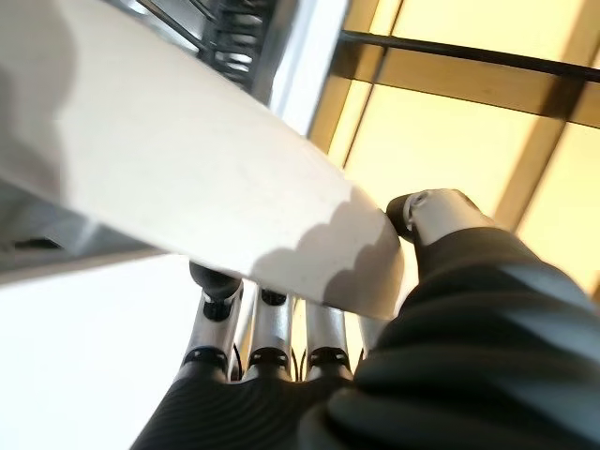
Say the depth of the plate at [177, 178]. (Unit: millimeters) Roughly is fine. If something is missing from the image, reply 'None'. Answer: approx. 62mm
